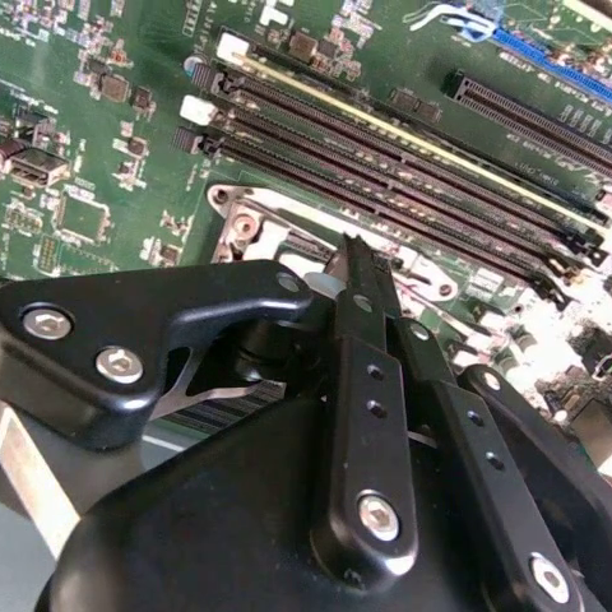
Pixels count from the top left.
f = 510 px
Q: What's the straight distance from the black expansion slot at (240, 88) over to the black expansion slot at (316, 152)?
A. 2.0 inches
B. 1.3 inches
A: B
